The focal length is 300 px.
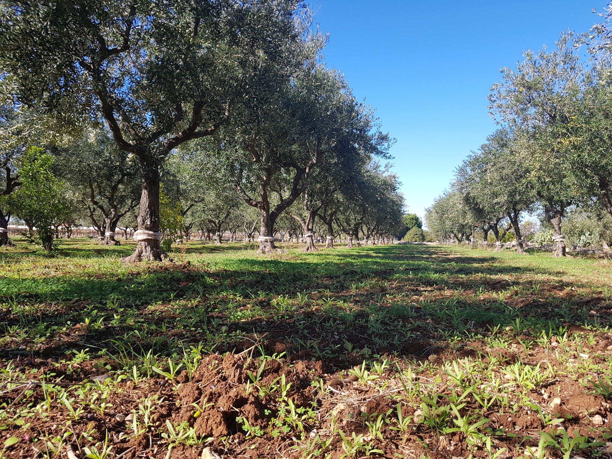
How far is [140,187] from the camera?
26.4m

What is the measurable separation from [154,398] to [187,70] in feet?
30.9

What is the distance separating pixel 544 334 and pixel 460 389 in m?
2.18

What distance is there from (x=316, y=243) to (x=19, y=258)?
4968 cm

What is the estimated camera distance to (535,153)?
15953 mm

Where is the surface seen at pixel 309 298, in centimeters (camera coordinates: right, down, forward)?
(9, 160, 704)

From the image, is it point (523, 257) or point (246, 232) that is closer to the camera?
point (523, 257)

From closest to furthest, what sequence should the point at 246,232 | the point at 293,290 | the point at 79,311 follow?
the point at 79,311
the point at 293,290
the point at 246,232

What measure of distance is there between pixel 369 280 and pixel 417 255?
1827 centimetres

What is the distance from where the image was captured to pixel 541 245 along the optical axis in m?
43.6

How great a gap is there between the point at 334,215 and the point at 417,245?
49280 mm

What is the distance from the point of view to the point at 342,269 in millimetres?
12281

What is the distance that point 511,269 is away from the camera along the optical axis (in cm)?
1350

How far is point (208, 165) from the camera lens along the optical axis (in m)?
16.7

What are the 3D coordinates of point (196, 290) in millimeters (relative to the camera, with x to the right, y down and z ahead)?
(-2616, 1470, 7234)

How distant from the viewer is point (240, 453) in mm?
2205

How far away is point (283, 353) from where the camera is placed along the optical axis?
3.55 m

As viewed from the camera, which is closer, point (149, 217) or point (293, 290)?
point (293, 290)

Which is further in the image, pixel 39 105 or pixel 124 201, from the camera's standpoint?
pixel 124 201

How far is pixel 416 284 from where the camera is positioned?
9406 millimetres

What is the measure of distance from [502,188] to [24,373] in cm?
2715

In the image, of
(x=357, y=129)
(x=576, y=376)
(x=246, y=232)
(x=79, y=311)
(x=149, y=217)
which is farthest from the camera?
(x=246, y=232)

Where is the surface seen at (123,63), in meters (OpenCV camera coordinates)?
(-6.40, -5.83, 10.60)
